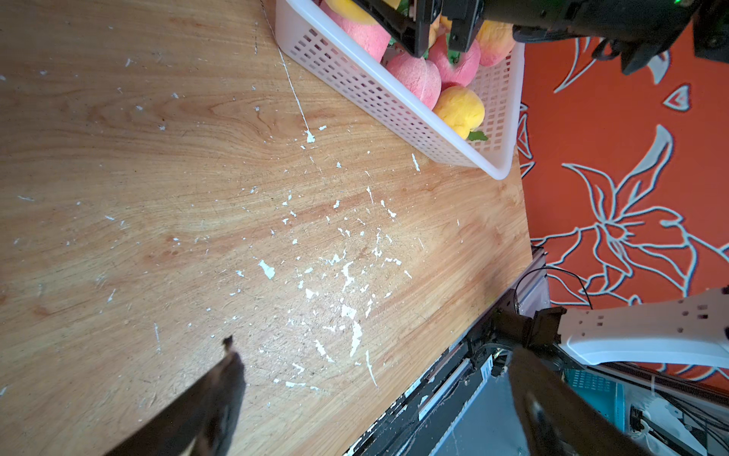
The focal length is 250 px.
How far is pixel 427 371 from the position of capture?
40.1cm

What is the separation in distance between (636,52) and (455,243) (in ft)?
1.062

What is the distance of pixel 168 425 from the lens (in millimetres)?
66

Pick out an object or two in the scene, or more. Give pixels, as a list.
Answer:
- basket (394, 99)

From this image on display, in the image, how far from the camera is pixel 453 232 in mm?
446

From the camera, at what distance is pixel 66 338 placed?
0.559ft

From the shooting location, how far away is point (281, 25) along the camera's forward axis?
0.725 feet

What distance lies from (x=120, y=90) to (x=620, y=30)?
33.7cm

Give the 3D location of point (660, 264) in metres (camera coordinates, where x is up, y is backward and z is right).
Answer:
(-0.089, -0.543, 0.624)

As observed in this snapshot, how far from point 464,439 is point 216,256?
19.87 inches

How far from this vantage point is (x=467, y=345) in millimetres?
471

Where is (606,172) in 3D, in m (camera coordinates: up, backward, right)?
(0.100, -0.572, 0.533)

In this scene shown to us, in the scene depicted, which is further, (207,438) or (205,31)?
(205,31)

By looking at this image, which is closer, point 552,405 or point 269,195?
point 552,405

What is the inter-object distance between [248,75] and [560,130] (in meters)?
0.692

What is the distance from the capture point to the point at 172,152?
207 mm

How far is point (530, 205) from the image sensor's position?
708 mm

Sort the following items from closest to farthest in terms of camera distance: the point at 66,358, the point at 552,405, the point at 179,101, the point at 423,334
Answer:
the point at 552,405 < the point at 66,358 < the point at 179,101 < the point at 423,334
